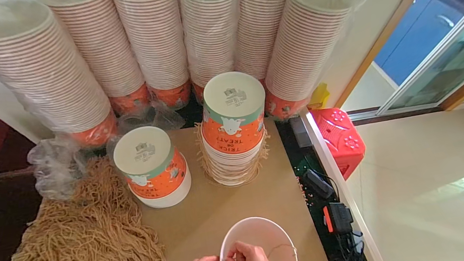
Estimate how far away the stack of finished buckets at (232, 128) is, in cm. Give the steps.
Edge pixels: (228, 71), (234, 186)
Actual size: about 31.1 cm
Size in the image = sqrt((234 - 228)^2 + (186 - 71)^2) = 115 px
Focal length: about 210 px
Distance from the camera = focal length * actual size / size in the image = 210 * 31.1 / 115 = 56.8 cm
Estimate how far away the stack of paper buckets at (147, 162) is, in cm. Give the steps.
Edge pixels: (131, 130), (176, 204)
Actual size: about 23.7 cm
Size in the image = sqrt((176 - 131)^2 + (204 - 130)^2) = 87 px
Distance from the camera = focal length * actual size / size in the image = 210 * 23.7 / 87 = 57.2 cm
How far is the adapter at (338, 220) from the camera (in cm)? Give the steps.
Edge pixels: (338, 202), (338, 233)
Actual size: about 8.9 cm
Size in the image = 233 - 202 = 31 px
Distance from the camera = focal length * actual size / size in the image = 210 * 8.9 / 31 = 60.3 cm
